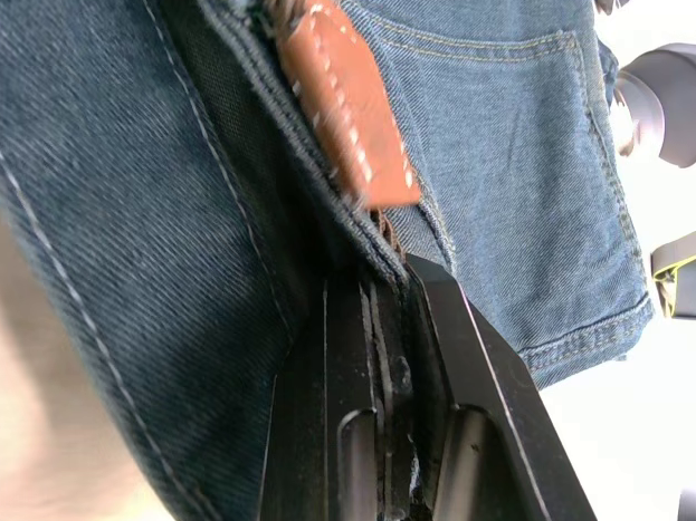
closer to camera: the spot at pixel (296, 40) or the spot at pixel (612, 337)?
Answer:
spot at pixel (296, 40)
closer to camera: the spot at pixel (244, 31) or the spot at pixel (574, 60)?
Answer:
spot at pixel (244, 31)
closer to camera: the spot at pixel (611, 192) or the spot at pixel (348, 114)?
Answer:
spot at pixel (348, 114)
